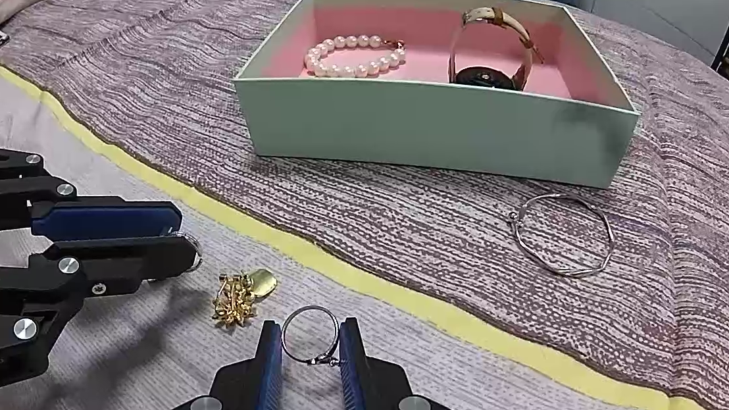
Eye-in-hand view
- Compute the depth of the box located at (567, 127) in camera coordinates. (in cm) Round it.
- approximately 15cm
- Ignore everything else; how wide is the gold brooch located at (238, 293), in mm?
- approximately 23mm
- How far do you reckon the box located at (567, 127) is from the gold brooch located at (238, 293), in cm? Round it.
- approximately 16cm
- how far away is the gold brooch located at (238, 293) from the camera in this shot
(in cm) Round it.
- approximately 16cm
